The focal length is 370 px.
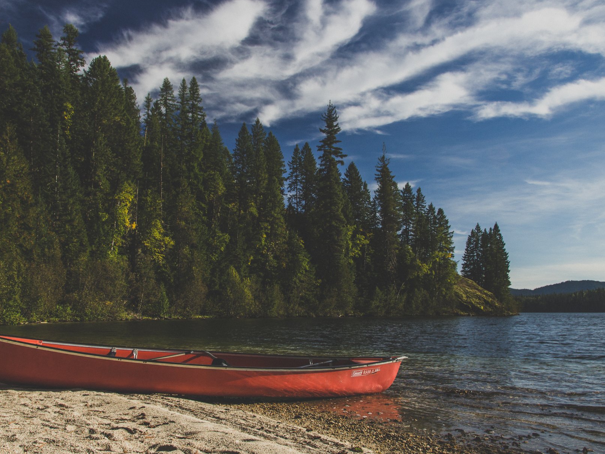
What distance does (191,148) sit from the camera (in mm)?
54444

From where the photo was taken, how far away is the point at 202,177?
54.6 meters

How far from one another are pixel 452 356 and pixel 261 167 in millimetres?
43572

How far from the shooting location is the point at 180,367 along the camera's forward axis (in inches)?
357

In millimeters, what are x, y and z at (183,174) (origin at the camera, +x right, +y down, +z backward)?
(-16743, -7328, -51877)

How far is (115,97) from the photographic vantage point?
45313 millimetres

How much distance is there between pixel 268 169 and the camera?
63.1 meters

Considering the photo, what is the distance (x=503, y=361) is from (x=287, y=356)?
1149cm

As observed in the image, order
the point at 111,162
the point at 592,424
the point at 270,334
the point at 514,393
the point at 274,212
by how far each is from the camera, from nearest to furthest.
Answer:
1. the point at 592,424
2. the point at 514,393
3. the point at 270,334
4. the point at 111,162
5. the point at 274,212

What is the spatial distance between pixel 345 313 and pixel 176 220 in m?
28.2

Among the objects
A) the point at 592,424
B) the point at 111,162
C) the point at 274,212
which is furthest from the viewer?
the point at 274,212

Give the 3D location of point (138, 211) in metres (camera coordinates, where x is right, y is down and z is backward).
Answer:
(-20.39, -1.89, -45.77)

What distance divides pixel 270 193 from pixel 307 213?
12.2 metres

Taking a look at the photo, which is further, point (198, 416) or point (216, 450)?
point (198, 416)

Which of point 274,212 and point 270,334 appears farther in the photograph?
point 274,212

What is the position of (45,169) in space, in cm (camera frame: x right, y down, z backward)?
(-2571, -577, -3657)

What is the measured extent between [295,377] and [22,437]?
6.20 meters

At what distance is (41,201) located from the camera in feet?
112

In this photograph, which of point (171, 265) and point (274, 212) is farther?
point (274, 212)

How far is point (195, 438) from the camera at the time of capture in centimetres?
543

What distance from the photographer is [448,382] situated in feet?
41.8

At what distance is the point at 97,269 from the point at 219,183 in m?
22.6

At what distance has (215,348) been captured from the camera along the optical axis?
18350 mm
